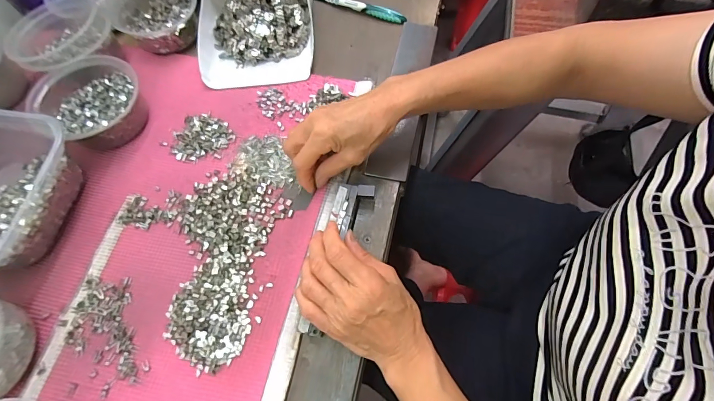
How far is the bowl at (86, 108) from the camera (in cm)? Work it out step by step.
Edges: (24, 105), (148, 106)
True size ≈ 15.0 cm
Size in pixels = √((148 - 24)² + (106 - 105)²) = 124 px
Focal length ≈ 360 px
Depth = focal length · true size / size in pixels = 360 · 15.0 / 124 = 43.5 cm
